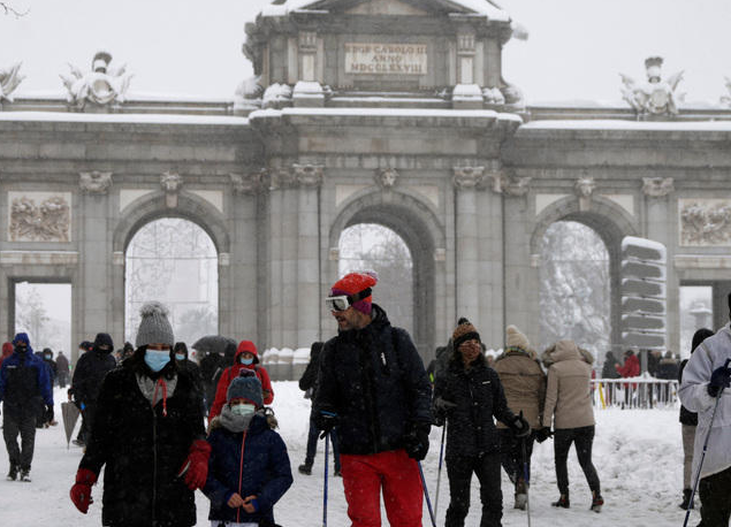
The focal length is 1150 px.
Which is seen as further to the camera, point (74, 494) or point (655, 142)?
point (655, 142)

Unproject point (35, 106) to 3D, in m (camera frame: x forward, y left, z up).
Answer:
(38.28, 10.76, 5.10)

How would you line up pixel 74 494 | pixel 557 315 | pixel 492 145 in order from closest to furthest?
1. pixel 74 494
2. pixel 492 145
3. pixel 557 315

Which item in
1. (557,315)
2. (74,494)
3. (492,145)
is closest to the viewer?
(74,494)

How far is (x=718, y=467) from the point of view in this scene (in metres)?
6.69

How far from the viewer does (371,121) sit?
35.7 m

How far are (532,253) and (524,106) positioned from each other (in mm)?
4955

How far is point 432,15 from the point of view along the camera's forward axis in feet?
120

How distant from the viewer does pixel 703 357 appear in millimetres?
6930

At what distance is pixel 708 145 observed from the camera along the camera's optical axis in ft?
127

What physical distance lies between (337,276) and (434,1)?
30.0 feet

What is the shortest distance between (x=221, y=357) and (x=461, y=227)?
2033 cm

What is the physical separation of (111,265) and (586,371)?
2711cm

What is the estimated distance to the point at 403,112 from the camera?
1407 inches

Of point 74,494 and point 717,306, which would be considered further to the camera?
point 717,306

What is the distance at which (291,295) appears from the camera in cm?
3591

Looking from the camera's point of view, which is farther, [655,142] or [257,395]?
[655,142]

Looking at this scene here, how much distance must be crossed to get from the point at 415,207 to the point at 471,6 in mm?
6543

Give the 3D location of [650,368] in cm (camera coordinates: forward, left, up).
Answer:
(3029, -762, -280)

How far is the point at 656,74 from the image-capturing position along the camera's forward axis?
39.6 meters

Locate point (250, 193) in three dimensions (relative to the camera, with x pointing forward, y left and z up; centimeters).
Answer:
(3837, 380, 229)

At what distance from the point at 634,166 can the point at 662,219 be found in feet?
6.63

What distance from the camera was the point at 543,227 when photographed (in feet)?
128
